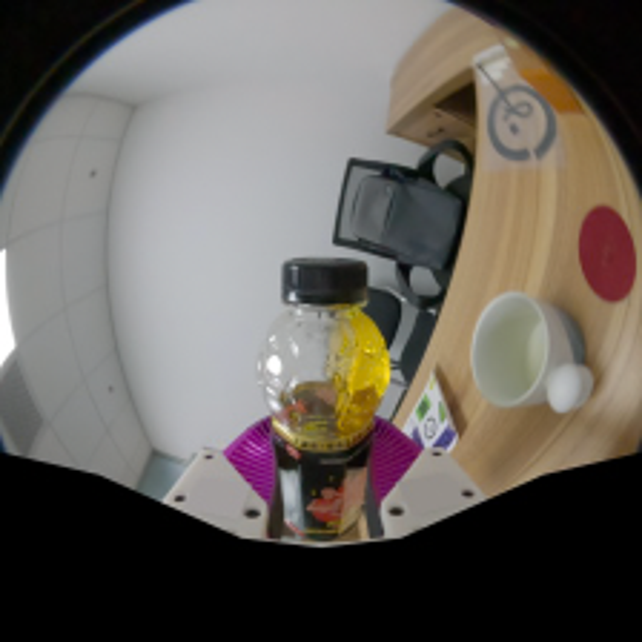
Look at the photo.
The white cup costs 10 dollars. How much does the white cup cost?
10 dollars
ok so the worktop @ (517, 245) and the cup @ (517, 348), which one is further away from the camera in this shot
The worktop
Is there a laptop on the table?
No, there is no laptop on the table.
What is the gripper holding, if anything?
The gripper is holding a clear bottle with a black cap and yellow liquid inside.
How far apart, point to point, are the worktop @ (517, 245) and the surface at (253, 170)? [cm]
138.1 cm
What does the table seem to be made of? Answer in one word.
Wood
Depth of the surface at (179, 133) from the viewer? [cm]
104.5 cm
